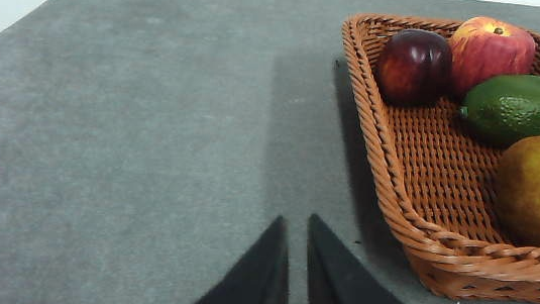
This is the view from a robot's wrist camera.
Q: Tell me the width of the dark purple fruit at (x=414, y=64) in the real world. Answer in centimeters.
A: 6.2 centimeters.
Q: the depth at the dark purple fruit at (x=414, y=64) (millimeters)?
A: 369 millimeters.
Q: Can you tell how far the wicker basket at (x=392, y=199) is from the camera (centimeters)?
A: 22.1 centimeters.
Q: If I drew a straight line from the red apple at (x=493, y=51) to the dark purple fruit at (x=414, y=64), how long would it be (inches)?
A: 2.5 inches.
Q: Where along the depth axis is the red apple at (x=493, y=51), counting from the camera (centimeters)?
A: 37.1 centimeters.
